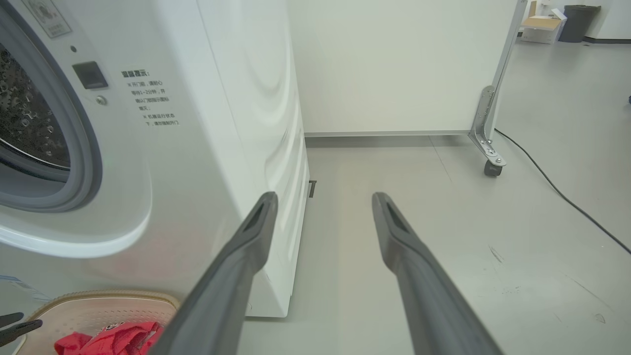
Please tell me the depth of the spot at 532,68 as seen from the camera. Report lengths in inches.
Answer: 60.8 in
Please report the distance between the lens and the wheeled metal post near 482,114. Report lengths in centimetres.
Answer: 81.5 cm
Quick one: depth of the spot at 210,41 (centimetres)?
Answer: 20.4 cm
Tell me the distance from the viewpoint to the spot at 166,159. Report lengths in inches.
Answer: 8.7 in
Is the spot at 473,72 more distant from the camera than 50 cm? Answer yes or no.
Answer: yes
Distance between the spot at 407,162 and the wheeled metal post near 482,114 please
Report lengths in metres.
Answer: 0.297 m
